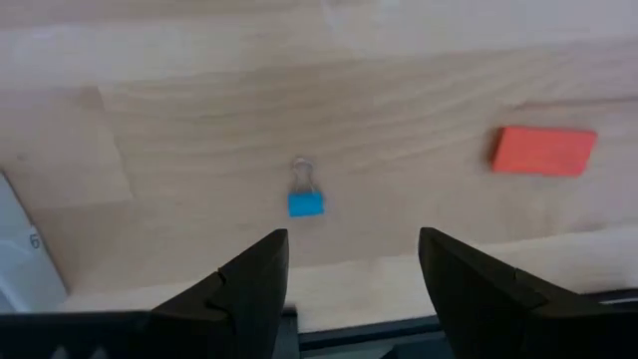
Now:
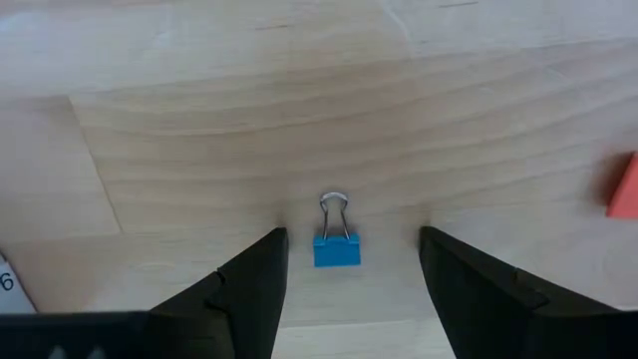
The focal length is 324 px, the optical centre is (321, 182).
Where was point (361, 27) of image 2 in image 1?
[318, 39]
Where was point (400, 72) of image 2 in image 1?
[346, 70]
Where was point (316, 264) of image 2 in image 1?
[291, 215]
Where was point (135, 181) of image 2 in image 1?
[147, 154]
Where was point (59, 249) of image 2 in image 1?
[80, 213]
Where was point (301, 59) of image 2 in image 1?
[276, 60]
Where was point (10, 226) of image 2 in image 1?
[39, 194]
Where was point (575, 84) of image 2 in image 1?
[464, 79]
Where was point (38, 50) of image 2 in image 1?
[74, 52]
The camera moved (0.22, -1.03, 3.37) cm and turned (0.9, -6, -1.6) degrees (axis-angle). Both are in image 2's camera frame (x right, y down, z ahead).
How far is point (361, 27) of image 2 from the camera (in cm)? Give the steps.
Match in image 1: (318, 39)
Lens distortion: small
With the camera's turn undone = (318, 39) rotated by (-0.9, 6, 1.6) degrees = (356, 45)
Disparity in y = 45 - 27 = 18 px
Pixels from centre = 45 - 182 = -137 px
Depth = (focal length * move down - pixels from centre * move ahead) / disparity = (324 * (-1.03) - (-137) * 3.37) / 18 = (-333.72 - (-461.69)) / 18 = 127.97 / 18 = 7.1 cm
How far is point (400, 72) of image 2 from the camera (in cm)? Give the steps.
Match in image 1: (346, 70)
Lens distortion: small
With the camera's turn undone = (346, 70) rotated by (-0.9, 6, 1.6) degrees = (383, 75)
Disparity in x = 383 - 400 = -17 px
Pixels from centre = 383 - 321 = 62 px
Depth = (focal length * move right - pixels from centre * move ahead) / disparity = (324 * 0.22 - 62 * 3.37) / (-17) = (71.28 - 208.94) / (-17) = -137.66 / (-17) = 8.1 cm
